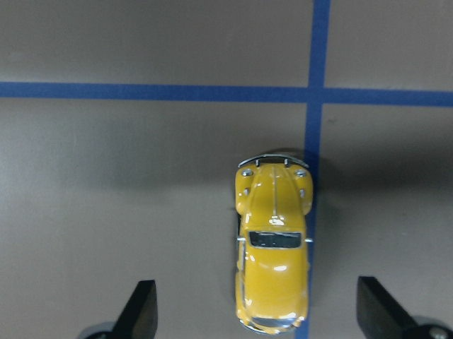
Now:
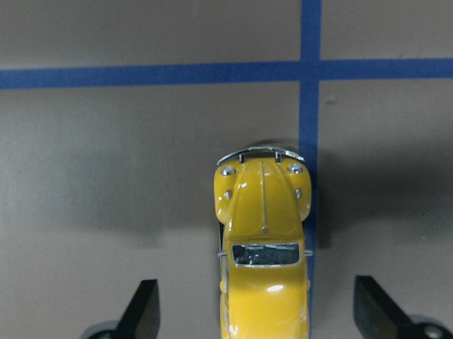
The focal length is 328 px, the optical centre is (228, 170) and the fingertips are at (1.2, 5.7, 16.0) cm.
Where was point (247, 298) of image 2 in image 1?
[260, 275]
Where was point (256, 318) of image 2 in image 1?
[266, 292]
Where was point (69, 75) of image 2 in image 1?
[122, 90]
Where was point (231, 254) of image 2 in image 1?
[248, 238]
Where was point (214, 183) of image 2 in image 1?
[235, 182]
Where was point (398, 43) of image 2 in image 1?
[387, 77]
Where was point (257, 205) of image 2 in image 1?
[270, 201]
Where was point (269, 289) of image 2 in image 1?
[277, 268]
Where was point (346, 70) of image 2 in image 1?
[344, 96]
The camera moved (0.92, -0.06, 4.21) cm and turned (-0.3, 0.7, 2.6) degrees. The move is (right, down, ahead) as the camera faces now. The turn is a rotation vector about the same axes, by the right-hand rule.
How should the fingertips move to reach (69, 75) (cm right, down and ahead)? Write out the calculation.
In image 1: (122, 90)
Lens distortion: small
Corrected for the turn = (122, 90) rotated by (0.3, -0.7, -2.6) degrees = (114, 93)
Disparity in x = 114 - 69 = 45 px
Pixels from centre = 114 - 228 = -114 px
Depth = (focal length × move right - pixels from centre × move ahead) / disparity = (328 × 0.92 - (-114) × 4.21) / 45 = (301.76 - (-479.94)) / 45 = 781.7 / 45 = 17.4 cm
Right of the camera = (x - centre x) × depth / focal length = (69 - 228) × 17.4 / 328 = -8.4 cm
Down from the camera = (y - centre y) × depth / focal length = (75 - 170) × 17.4 / 328 = -5.0 cm
Offset = (right, down, depth) - fingertips = (-8.4, -5.0, 17.4) - (1.2, 5.7, 16.0) = (-9.6, -10.7, 1.4) cm
Between the fingers? no
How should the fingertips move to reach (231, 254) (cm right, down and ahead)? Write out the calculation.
In image 1: (248, 238)
Lens distortion: small
Corrected for the turn = (248, 238) rotated by (0.3, -0.7, -2.6) degrees = (247, 235)
Disparity in y = 235 - 254 = -19 px
Pixels from centre = 235 - 170 = 65 px
Depth = (focal length × move down - pixels from centre × move ahead) / disparity = (328 × (-0.06) - 65 × 4.21) / (-19) = (-19.68 - 273.65) / (-19) = -293.33 / (-19) = 15.4 cm
Right of the camera = (x - centre x) × depth / focal length = (231 - 228) × 15.4 / 328 = 0.1 cm
Down from the camera = (y - centre y) × depth / focal length = (254 - 170) × 15.4 / 328 = 3.9 cm
Offset = (right, down, depth) - fingertips = (0.1, 3.9, 15.4) - (1.2, 5.7, 16.0) = (-1.1, -1.8, -0.6) cm
Between the fingers? no
